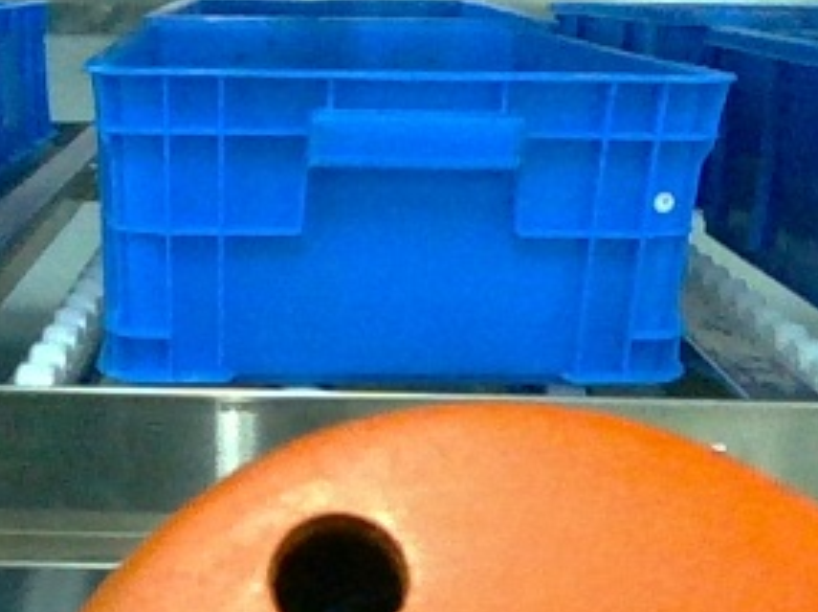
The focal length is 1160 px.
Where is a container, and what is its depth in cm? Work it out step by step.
Pixel: (380, 196)
Edges: (104, 192), (693, 192)
Apparent size = 693 − 104 = 589 px
Physical size ≈ 29.4 cm
Depth = focal length × physical size / apparent size = 1160 × 29.4 / 589 = 57.9 cm
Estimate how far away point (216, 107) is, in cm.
54.6
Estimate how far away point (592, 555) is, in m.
0.077
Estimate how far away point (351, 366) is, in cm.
60.9
